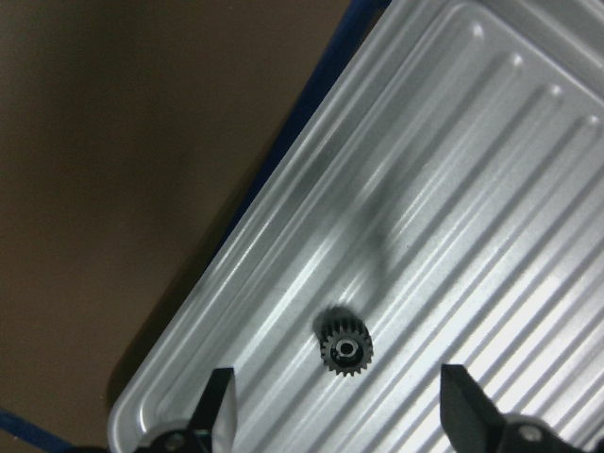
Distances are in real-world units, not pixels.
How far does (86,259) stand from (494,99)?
0.590ft

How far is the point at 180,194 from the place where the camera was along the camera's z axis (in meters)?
0.182

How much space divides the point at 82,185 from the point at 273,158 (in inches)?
3.16

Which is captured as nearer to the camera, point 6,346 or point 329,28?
point 329,28

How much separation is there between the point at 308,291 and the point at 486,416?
0.285ft

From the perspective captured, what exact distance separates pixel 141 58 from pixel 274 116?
0.187 feet

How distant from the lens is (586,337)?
186 mm

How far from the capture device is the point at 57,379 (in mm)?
198

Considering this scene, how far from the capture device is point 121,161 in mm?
180

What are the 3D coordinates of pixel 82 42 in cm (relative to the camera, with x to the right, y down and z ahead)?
(-8.7, -7.3, 17.3)

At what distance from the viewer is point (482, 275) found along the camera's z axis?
0.598 feet

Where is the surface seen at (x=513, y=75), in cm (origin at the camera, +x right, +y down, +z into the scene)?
(8.1, -5.8, 16.8)

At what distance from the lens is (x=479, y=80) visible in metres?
0.169

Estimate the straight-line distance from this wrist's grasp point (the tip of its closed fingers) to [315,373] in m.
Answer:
0.033

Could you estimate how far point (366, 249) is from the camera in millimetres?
182

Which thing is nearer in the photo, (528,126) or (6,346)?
(528,126)

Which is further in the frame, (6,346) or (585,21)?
(6,346)

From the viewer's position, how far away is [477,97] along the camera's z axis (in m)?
0.170

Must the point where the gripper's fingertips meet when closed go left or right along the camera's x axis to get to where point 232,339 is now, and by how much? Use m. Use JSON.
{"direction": "left", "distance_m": 0.043}

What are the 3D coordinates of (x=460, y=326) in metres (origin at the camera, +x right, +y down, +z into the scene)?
(0.066, 0.042, 0.186)

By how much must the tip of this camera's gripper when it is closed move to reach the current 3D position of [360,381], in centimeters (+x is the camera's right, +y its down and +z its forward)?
(1.3, 1.0, 3.2)

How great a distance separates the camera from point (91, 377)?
0.647 ft

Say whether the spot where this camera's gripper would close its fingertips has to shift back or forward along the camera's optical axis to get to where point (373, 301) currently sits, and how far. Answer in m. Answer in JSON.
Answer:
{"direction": "forward", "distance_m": 0.025}

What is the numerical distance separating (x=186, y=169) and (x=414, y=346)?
12.2 cm

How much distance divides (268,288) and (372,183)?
6.1cm
